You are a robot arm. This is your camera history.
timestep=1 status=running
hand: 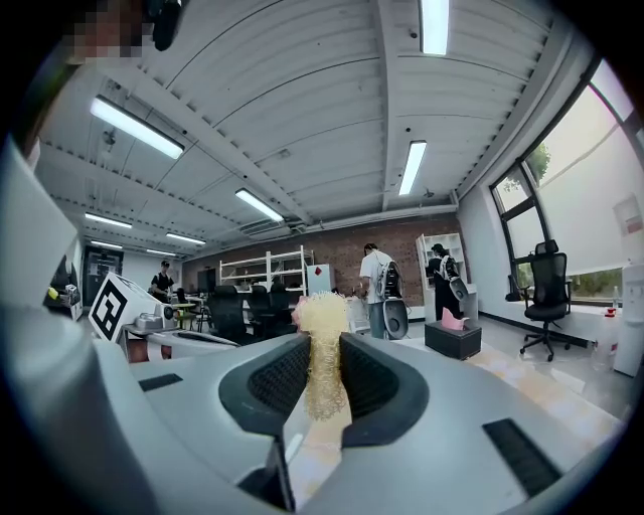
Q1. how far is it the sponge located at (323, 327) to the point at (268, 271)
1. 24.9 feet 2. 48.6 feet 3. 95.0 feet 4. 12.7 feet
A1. 4

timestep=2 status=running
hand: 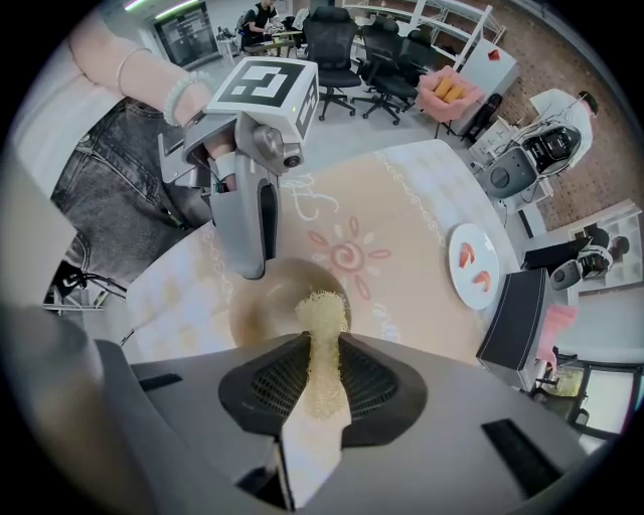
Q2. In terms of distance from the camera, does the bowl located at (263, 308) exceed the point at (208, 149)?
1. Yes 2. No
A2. 1

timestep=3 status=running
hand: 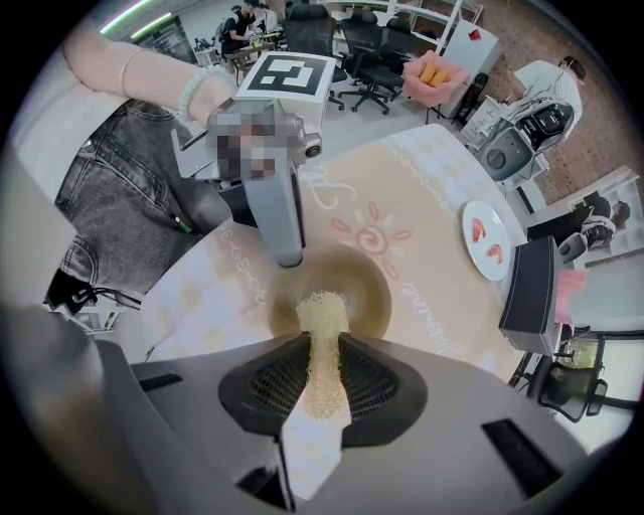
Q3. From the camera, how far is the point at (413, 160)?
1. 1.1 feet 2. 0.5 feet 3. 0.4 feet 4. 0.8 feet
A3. 4

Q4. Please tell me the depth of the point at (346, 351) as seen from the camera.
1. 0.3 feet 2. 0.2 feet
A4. 1

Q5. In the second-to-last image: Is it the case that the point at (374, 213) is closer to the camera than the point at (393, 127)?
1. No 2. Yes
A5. 2

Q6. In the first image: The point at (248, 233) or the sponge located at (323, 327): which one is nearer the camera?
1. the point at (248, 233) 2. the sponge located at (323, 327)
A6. 2

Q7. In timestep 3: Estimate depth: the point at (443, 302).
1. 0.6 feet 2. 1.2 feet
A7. 1

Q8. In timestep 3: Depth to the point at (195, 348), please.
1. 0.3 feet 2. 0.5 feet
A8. 2

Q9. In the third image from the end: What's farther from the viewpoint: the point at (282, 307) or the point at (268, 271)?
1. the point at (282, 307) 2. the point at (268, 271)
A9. 2

